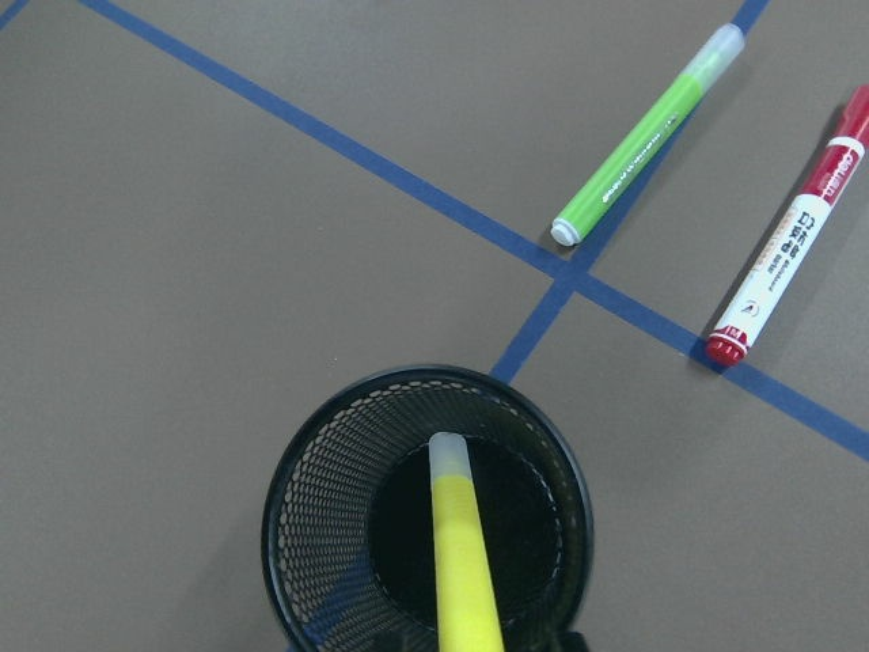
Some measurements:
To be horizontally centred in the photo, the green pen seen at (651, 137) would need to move left.
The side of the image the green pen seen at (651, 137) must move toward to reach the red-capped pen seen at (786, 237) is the right.
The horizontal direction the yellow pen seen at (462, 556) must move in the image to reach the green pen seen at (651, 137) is right.
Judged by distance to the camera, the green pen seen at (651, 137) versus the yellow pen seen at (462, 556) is farther.
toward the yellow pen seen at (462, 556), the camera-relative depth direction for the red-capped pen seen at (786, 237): closer
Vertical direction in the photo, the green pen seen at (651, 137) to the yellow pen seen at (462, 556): down.
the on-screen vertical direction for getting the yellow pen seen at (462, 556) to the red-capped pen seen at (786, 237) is up
